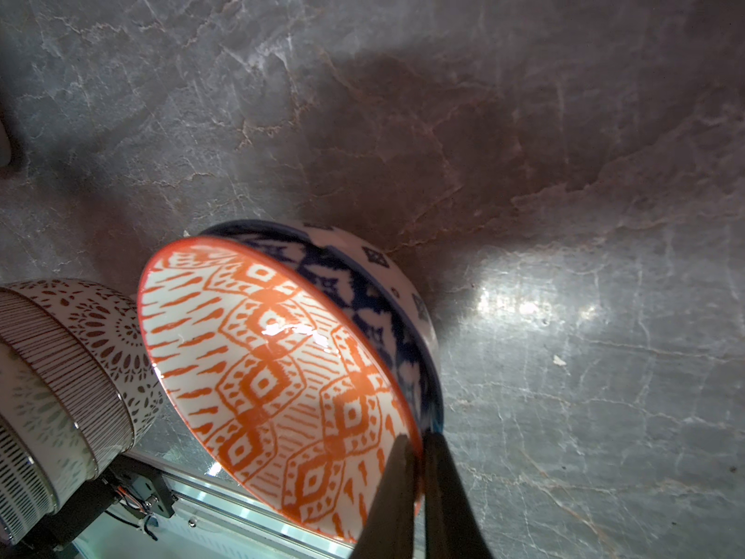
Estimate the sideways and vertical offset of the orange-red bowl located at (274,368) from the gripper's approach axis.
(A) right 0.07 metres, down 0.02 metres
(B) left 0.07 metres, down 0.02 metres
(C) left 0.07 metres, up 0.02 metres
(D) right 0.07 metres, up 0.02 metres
(B) left 0.07 metres, down 0.02 metres
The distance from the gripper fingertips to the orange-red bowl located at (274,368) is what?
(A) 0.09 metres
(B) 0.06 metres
(A) 0.09 metres
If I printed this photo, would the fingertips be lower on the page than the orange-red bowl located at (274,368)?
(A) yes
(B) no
(A) yes
